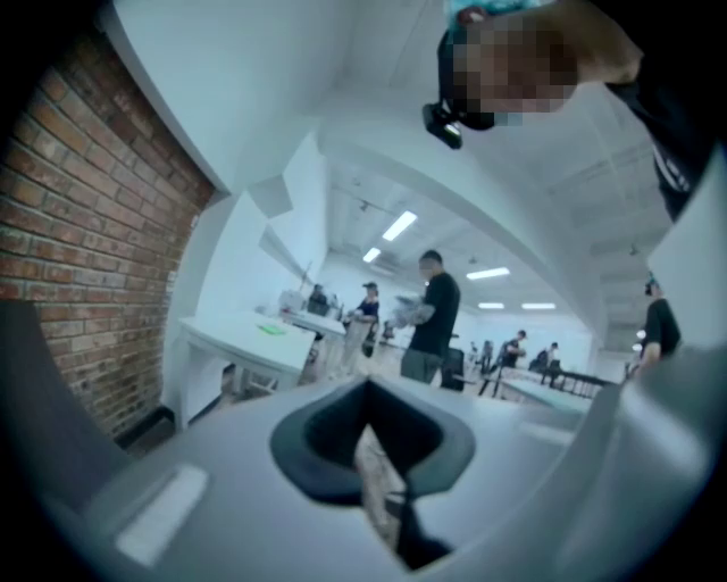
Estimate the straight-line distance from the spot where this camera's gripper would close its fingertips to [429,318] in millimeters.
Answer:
1206

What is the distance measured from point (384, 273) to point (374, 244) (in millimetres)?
1138

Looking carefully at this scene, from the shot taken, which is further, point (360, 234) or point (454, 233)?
point (360, 234)

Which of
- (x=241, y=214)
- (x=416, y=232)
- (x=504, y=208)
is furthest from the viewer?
(x=416, y=232)

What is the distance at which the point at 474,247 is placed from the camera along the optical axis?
3.20 metres

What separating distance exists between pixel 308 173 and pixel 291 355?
120.9cm

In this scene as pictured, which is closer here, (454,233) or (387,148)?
(387,148)

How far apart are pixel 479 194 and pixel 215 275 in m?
1.95

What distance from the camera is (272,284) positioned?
2.06 meters

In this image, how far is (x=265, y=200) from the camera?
881 millimetres

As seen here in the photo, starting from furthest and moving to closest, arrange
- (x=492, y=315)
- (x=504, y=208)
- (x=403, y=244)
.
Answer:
1. (x=492, y=315)
2. (x=403, y=244)
3. (x=504, y=208)

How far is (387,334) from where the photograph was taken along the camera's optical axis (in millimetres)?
6099

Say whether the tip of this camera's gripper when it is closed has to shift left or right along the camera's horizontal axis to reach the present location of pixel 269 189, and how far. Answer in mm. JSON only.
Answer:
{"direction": "left", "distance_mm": 541}

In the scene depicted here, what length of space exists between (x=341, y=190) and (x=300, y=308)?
2.25 metres

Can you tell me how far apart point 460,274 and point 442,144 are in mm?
4285

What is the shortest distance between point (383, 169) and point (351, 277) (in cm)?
446.6

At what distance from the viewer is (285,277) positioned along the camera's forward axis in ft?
8.37

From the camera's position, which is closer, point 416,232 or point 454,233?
point 454,233

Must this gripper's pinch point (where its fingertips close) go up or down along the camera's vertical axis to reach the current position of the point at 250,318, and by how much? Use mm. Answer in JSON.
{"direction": "down", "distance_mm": 127}

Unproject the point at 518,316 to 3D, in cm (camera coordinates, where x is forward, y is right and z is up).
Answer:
(450.6, 509.0, -79.8)

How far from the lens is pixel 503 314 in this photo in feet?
16.53

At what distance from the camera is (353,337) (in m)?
2.47

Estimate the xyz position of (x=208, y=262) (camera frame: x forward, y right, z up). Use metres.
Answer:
(0.654, -0.756, 0.148)

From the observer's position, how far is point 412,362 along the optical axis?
120.3 cm

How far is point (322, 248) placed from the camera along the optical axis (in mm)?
4228

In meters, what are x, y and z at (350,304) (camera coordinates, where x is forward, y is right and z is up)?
(5.477, -0.453, -0.375)

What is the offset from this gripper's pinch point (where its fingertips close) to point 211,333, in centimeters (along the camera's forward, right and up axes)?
(43.9, -62.7, -11.4)
